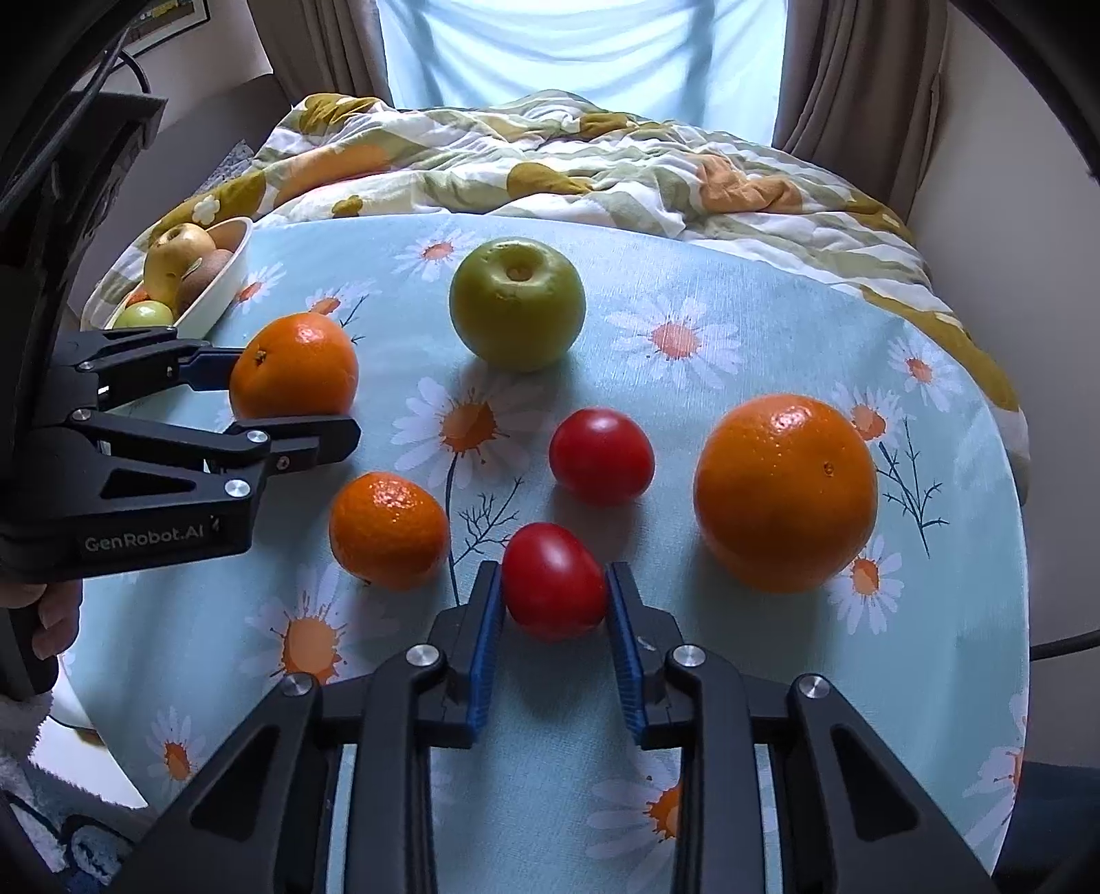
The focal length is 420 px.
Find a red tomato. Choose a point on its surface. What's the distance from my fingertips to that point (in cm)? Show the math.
Where the fingertips would meet: pixel (553, 587), depth ≈ 12.9 cm
Red tomato: pixel (554, 599), depth ≈ 10.5 cm
Forward = object depth − fingertip depth = 10.5 − 12.9 = -2.4 cm
Right of the fingertips ≈ 0.0 cm
Down from the fingertips ≈ -0.3 cm
Distance = √(forward² + right² + down²) = √((-2.4)² + 0.0² + (-0.3)²) = 2.4 cm
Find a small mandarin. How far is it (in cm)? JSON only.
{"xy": [389, 530], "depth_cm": 10.7}
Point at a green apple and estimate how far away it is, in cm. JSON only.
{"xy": [516, 303], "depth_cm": 13.3}
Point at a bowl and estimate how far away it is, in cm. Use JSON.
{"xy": [221, 282], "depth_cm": 18.9}
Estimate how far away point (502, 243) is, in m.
0.140
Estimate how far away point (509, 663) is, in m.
0.119
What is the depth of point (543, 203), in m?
0.438
